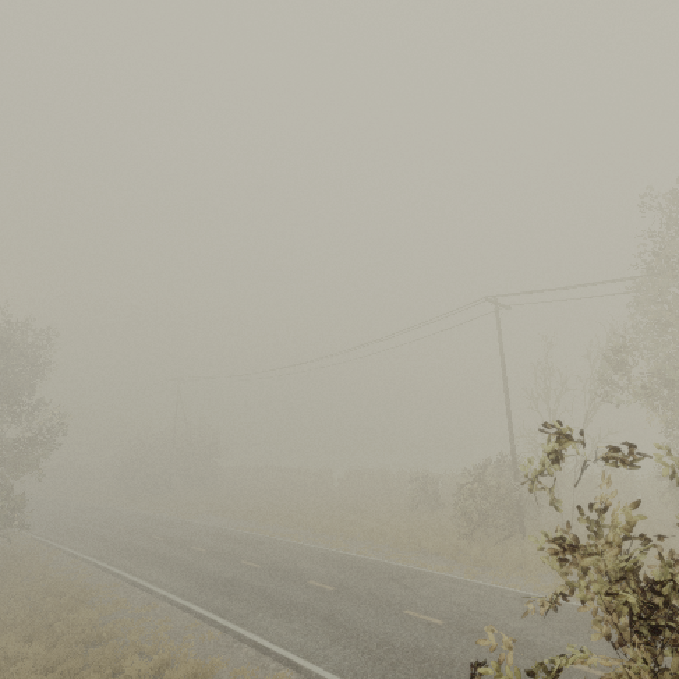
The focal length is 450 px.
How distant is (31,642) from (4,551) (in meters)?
15.4

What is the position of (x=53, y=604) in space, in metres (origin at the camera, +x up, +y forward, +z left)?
(-10.05, 19.05, 10.77)

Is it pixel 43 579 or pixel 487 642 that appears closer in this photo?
pixel 487 642

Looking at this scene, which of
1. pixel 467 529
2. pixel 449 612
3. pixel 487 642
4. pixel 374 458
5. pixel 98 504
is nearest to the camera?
pixel 487 642

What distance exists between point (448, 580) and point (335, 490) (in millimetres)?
24575

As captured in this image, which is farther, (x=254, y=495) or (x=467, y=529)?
(x=254, y=495)

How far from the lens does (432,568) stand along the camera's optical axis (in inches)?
759

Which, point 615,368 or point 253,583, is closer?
point 615,368

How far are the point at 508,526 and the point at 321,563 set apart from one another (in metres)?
9.77

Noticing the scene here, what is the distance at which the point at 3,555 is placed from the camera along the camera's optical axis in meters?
28.7

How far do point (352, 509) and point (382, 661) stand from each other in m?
19.2

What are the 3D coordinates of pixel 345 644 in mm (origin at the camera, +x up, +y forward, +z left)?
(-8619, 13421, -264)

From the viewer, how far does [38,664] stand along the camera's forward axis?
1472 cm

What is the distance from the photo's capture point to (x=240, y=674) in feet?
42.7

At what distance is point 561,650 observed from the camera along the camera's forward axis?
11.6m

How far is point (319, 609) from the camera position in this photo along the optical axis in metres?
15.9

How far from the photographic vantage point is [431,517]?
26453mm

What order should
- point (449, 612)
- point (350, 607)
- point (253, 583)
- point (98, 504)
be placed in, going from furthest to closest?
point (98, 504) > point (253, 583) > point (350, 607) > point (449, 612)
